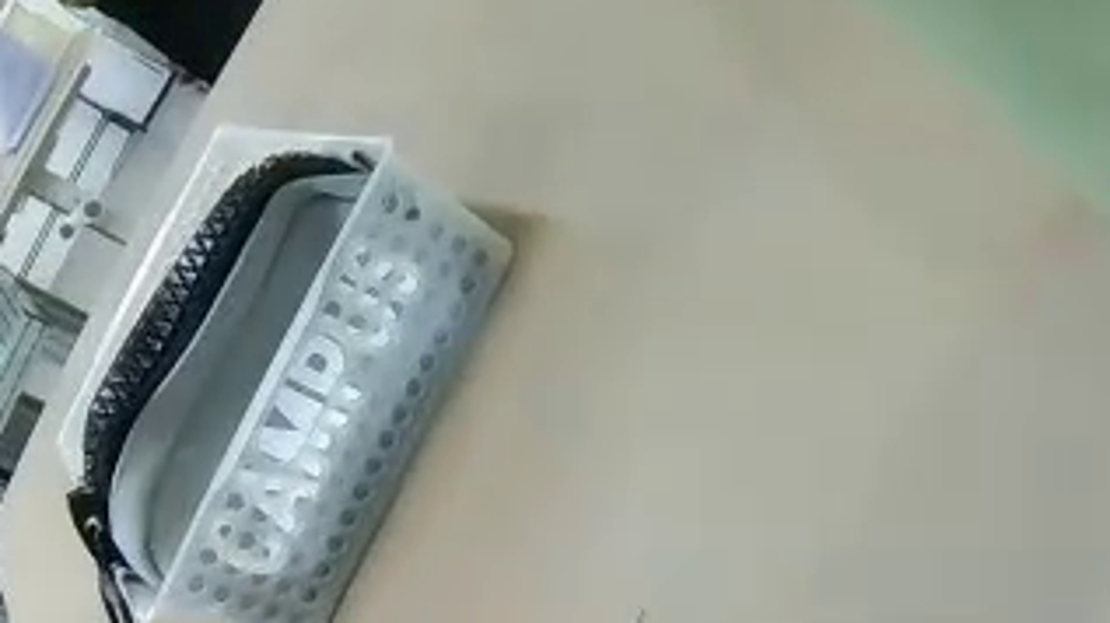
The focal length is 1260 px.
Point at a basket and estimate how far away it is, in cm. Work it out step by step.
Position in the image: (390, 313)
Opposite edges: (146, 621), (384, 145)
Span in pixels = sqrt((384 - 146)^2 + (621 - 145)^2) = 532 px
Actual span: about 20.5 cm
Depth = focal length * actual span / span in pixels = 1260 * 20.5 / 532 = 48.6 cm
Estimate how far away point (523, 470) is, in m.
0.444
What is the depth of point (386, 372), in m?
0.495
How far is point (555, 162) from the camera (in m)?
0.535
